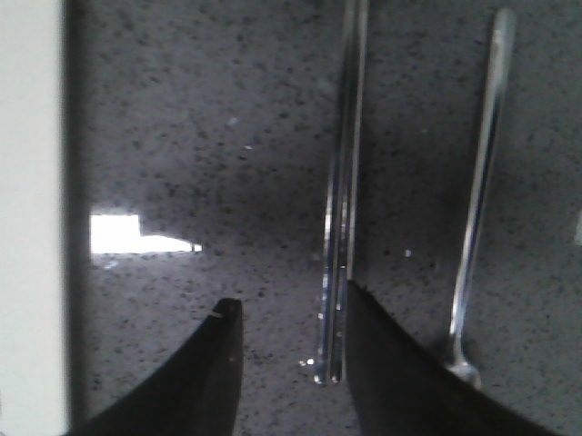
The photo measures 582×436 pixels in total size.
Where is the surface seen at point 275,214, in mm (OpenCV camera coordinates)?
(-5, 3, 183)

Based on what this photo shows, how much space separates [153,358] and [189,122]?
0.099 meters

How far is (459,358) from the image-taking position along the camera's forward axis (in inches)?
7.93

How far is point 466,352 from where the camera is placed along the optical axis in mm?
203

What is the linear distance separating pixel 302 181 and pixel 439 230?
0.063 metres

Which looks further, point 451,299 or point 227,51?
point 451,299

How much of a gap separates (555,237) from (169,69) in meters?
0.176

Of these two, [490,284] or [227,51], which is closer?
[227,51]

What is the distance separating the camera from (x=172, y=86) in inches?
6.71

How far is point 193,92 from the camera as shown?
17.2 centimetres

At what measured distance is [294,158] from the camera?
7.08 inches

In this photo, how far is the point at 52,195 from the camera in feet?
0.557

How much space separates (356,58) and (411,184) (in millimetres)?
56

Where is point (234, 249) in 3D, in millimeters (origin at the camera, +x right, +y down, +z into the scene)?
(-22, 17, 184)

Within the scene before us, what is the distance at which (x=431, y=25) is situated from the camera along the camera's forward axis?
0.578 feet

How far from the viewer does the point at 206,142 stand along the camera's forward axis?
0.175 metres

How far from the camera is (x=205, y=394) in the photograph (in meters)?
0.074

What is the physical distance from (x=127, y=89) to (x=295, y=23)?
68mm

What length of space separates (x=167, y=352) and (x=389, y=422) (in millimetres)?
133

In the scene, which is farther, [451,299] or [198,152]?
[451,299]

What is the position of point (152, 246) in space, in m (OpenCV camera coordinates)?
(-0.055, 0.016, 0.180)
